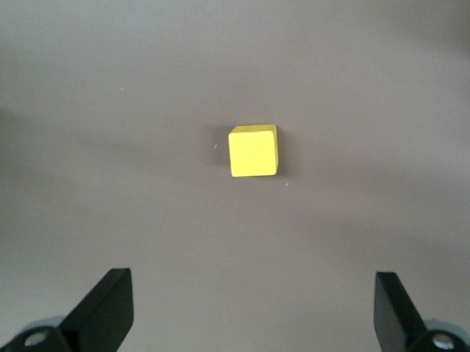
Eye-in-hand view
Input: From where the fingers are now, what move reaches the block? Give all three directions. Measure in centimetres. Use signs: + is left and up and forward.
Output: (2.1, 1.6, 28.7)
